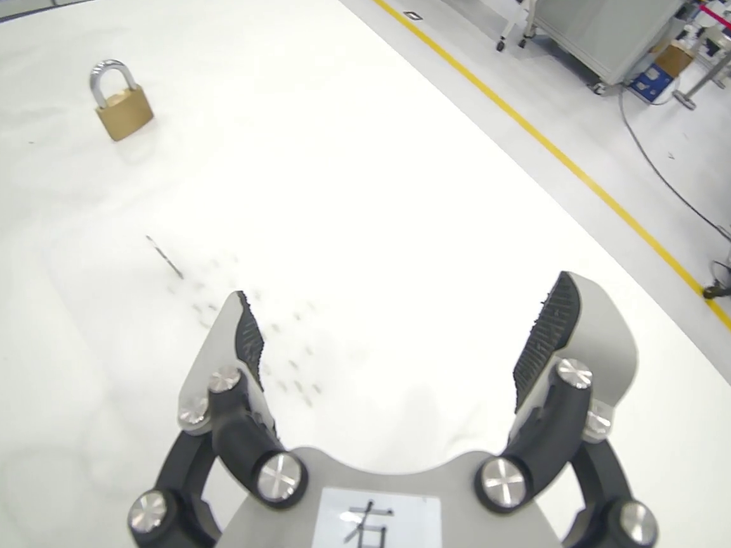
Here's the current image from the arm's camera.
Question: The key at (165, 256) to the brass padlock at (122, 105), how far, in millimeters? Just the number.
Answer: 149

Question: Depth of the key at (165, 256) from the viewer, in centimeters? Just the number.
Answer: 22.4

